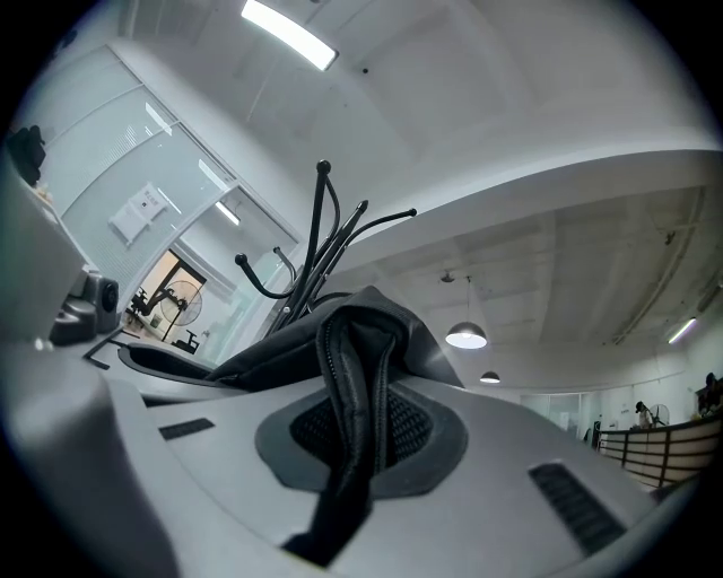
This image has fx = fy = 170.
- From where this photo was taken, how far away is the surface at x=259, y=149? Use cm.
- Relative to the camera, the surface at x=259, y=149 sits at a depth of 147.1 centimeters.
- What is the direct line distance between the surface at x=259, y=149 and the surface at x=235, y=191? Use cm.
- The actual distance between the surface at x=259, y=149 and the surface at x=235, y=191 is close to 64.0 centimeters.
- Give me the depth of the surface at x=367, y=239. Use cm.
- The surface at x=367, y=239 is at a depth of 113.5 centimeters.
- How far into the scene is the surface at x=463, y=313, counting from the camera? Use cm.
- The surface at x=463, y=313 has a depth from the camera of 338.2 centimeters.
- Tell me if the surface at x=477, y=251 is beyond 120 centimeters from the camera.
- Yes.
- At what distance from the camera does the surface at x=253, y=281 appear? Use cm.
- Measured from the camera, the surface at x=253, y=281 is 26.2 centimeters away.
